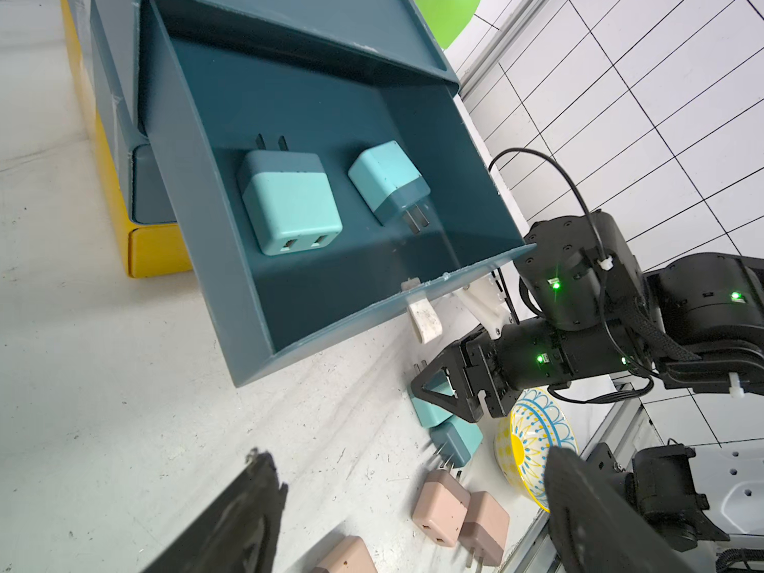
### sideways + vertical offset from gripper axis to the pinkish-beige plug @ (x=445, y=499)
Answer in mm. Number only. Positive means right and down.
[40, 238]

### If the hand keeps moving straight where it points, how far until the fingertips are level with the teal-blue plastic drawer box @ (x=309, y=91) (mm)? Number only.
195

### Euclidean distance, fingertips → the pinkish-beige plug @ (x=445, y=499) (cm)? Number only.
27.6

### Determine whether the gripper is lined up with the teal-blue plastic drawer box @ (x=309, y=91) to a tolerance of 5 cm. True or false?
false

